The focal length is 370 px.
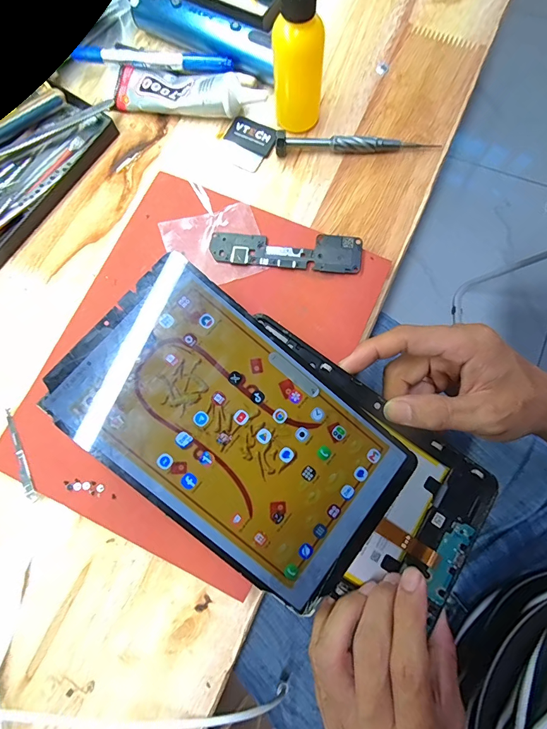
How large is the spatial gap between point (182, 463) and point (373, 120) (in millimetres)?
303

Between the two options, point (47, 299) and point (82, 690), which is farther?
point (47, 299)

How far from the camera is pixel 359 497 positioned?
0.759ft

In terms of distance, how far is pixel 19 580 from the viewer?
0.242m

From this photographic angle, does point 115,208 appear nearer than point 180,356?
No

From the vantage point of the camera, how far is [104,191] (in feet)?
0.992

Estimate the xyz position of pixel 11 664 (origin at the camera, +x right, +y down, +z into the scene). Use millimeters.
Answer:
(-162, 186, 231)

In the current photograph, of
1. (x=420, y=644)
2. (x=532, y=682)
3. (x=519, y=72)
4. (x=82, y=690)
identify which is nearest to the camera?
(x=420, y=644)

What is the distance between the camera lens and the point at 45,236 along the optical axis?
295 mm

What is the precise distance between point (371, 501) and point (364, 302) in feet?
0.435

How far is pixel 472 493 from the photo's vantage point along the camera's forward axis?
0.860ft

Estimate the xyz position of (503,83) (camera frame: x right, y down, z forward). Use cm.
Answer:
(71.6, -87.3, 116.4)

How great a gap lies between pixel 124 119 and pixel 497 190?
1.138 meters

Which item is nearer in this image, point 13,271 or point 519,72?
point 13,271

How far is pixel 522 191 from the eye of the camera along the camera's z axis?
3.574ft

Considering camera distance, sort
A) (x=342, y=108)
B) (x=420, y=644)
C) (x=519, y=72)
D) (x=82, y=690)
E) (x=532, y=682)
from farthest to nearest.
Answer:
(x=519, y=72)
(x=342, y=108)
(x=532, y=682)
(x=82, y=690)
(x=420, y=644)

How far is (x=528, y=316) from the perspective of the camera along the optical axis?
0.993 m

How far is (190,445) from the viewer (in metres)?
0.218

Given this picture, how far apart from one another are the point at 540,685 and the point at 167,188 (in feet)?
1.435

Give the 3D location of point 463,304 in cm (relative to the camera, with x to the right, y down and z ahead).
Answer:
(51.9, -16.3, 101.9)

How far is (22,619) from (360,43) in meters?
0.506

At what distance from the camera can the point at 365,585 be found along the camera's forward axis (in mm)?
232

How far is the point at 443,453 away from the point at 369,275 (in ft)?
0.442
